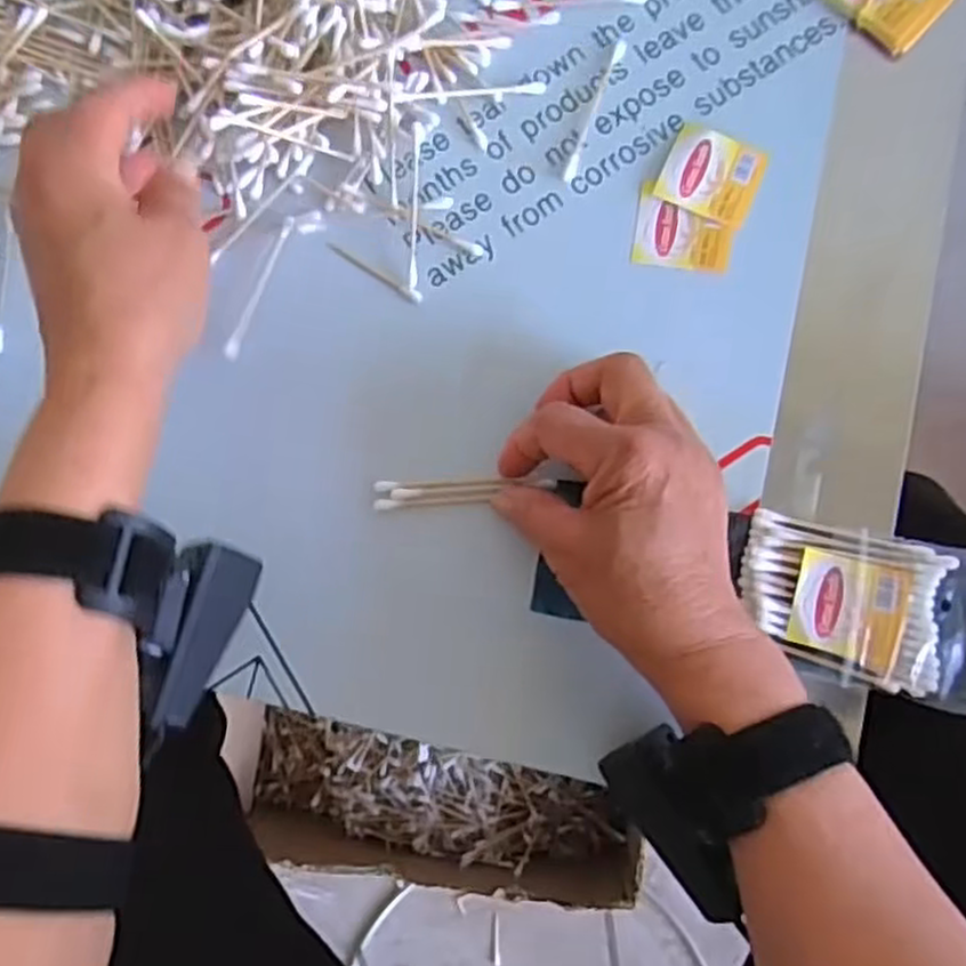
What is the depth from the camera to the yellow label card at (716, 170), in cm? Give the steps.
Opposite edges: (666, 157), (756, 195)
Real span across the view ≈ 4.5 cm
Span in the image = √((756 - 666)² + (195 - 157)²) = 98 px
Focal length ≈ 850 px
Depth = focal length · real span / span in the image = 850 · 4.5 / 98 = 39.0 cm
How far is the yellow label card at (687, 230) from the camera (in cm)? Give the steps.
Opposite edges: (635, 221), (733, 238)
Real span across the view ≈ 4.6 cm
Span in the image = √((733 - 635)² + (238 - 221)²) = 99 px
Depth = focal length · real span / span in the image = 850 · 4.6 / 99 = 39.5 cm
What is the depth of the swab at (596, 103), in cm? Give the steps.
Opposite edges: (621, 40), (565, 183)
Real span across the view ≈ 7.3 cm
Span in the image = √((621 - 565)² + (183 - 40)²) = 154 px
Depth = focal length · real span / span in the image = 850 · 7.3 / 154 = 40.3 cm
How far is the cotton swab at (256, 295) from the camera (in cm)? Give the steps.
Opposite edges: (291, 217), (227, 358)
Real span across the view ≈ 7.2 cm
Span in the image = √((291 - 227)² + (358 - 217)²) = 155 px
Depth = focal length · real span / span in the image = 850 · 7.2 / 155 = 39.5 cm
